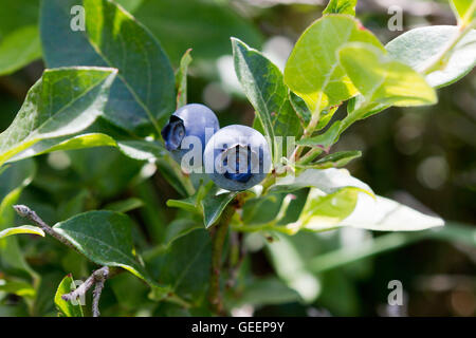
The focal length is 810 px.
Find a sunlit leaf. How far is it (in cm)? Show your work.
Pixel: (266, 93)
Edge pixels: (237, 39), (281, 152)
Span in pixels = √((281 - 237)² + (152 - 39)²) = 121 px
Actual span ≈ 2.5 cm
Distance = focal length × actual span / span in pixels = 810 × 2.5 / 121 = 16.7 cm
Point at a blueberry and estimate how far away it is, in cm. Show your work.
Pixel: (237, 157)
Edge pixels: (205, 167), (269, 148)
Span in pixels = √((269 - 205)² + (167 - 148)²) = 67 px
Actual span ≈ 1.3 cm
Distance = focal length × actual span / span in pixels = 810 × 1.3 / 67 = 15.7 cm
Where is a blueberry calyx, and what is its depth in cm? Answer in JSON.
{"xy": [237, 170], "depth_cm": 15.5}
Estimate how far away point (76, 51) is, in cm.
19.2
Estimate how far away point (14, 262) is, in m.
0.20
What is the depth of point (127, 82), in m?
0.19
